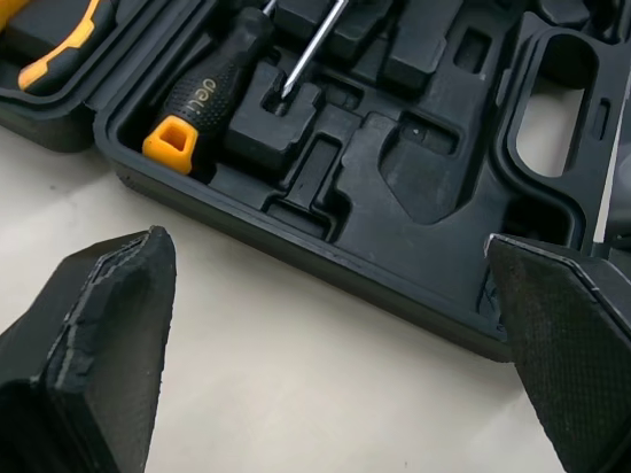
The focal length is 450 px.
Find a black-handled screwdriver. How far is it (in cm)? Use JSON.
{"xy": [202, 102], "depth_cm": 17.3}
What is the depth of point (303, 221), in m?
0.18
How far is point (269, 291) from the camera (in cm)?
17.9
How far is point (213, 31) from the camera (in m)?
0.20
